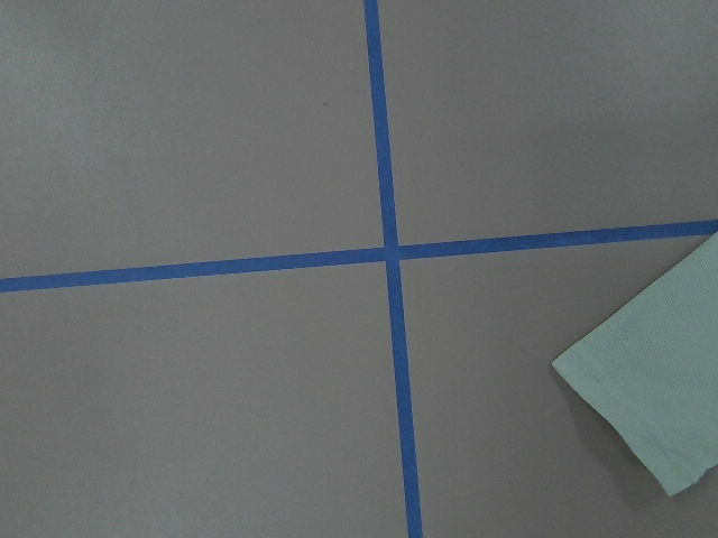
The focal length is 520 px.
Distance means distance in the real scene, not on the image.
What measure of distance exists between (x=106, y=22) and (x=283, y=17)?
0.445 feet

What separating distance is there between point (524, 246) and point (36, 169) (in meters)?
0.363

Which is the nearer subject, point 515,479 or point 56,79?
point 515,479

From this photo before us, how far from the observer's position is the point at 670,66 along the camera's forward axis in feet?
1.211

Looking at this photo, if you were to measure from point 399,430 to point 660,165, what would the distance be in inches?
10.25

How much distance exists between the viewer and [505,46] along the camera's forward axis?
376mm

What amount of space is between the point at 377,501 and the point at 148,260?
0.236 m

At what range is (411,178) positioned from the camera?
1.226 ft

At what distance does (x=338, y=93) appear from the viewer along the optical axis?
0.380 m

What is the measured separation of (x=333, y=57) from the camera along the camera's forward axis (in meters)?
0.382

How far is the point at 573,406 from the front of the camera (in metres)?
0.358

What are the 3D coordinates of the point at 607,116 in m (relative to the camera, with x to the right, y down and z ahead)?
(0.176, -0.111, 0.369)

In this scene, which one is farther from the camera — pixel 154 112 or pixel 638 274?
pixel 154 112

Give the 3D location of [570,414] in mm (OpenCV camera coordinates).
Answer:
(145, 98, 358)

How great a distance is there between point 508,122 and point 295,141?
0.154 meters

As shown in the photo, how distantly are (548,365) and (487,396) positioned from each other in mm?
47

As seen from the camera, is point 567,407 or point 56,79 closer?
point 567,407

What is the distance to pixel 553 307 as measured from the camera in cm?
36.3

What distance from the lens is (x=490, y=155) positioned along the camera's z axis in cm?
37.2

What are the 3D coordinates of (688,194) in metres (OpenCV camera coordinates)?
(0.229, -0.054, 0.363)

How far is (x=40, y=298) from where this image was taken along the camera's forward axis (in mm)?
382
